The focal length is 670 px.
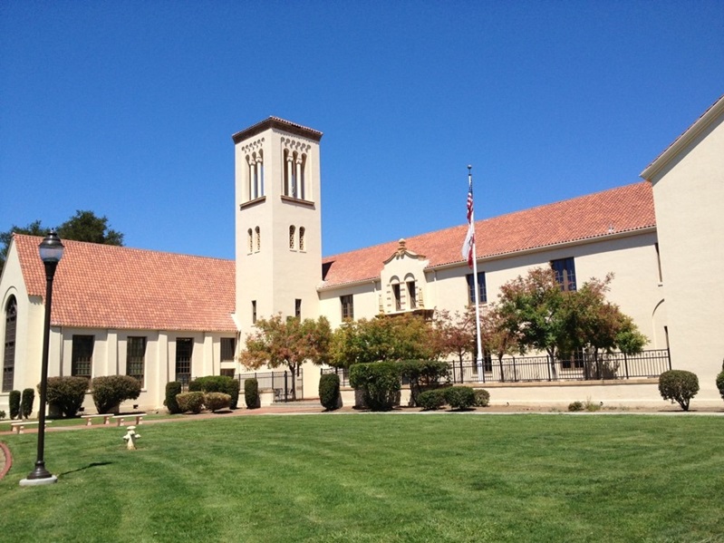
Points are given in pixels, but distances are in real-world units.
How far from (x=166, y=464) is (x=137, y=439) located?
221 inches

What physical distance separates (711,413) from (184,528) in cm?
1635

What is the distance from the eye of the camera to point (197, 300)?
47.0 meters

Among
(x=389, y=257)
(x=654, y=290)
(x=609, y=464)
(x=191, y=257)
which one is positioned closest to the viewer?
(x=609, y=464)

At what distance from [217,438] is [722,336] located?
17.6m

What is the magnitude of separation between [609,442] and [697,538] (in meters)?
6.59

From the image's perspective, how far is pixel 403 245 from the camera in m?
40.7

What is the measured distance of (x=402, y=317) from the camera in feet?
112

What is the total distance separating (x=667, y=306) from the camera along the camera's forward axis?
2532 centimetres

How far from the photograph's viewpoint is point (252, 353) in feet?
130

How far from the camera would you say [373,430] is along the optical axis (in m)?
18.0

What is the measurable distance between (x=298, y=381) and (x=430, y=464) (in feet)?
106

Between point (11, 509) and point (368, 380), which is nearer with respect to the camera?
point (11, 509)

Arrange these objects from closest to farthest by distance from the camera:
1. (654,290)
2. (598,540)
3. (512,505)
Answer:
(598,540) < (512,505) < (654,290)

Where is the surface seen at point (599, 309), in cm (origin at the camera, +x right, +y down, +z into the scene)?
(980, 157, 2767)

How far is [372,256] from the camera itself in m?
46.3

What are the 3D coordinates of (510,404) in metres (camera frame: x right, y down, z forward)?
(6.00, 5.38, 27.06)

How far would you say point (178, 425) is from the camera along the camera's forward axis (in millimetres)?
23942

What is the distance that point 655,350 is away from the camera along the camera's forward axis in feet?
89.0

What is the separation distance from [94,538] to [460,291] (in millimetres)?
31298

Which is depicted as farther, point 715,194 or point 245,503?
point 715,194

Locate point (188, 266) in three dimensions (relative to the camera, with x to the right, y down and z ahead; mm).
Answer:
(-12927, -337, 49790)
